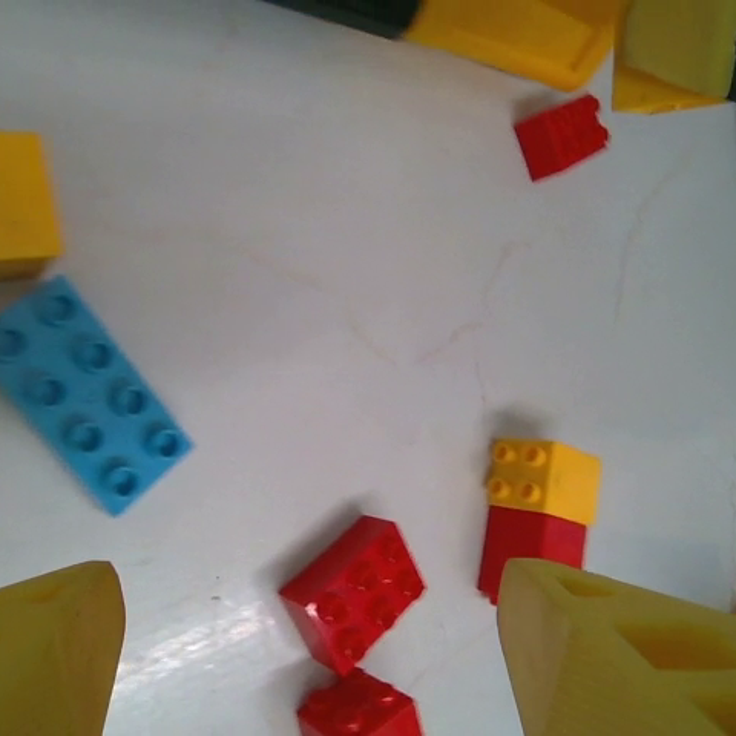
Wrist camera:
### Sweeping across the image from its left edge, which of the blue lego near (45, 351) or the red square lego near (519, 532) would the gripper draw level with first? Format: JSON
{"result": "the blue lego"}

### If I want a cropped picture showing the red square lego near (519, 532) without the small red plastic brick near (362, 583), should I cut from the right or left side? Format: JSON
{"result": "left"}

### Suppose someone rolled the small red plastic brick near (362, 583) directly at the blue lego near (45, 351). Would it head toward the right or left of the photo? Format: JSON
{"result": "left"}

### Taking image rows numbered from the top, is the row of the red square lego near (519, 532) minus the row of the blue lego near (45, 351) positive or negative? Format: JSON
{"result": "positive"}

